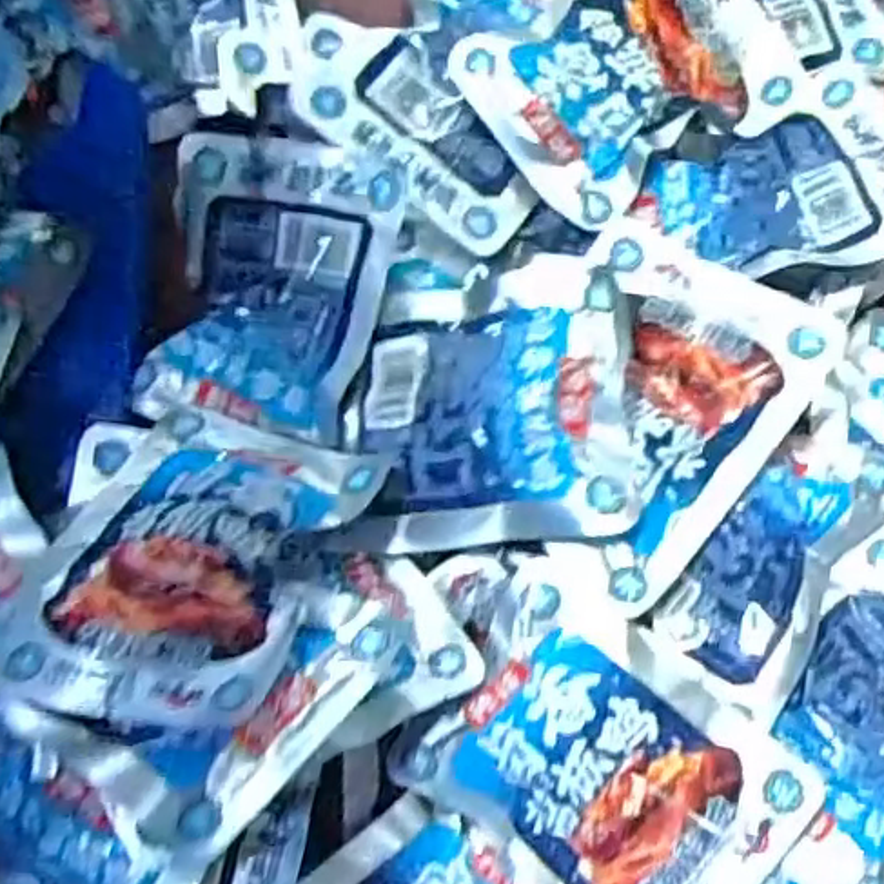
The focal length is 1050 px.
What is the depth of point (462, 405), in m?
0.359
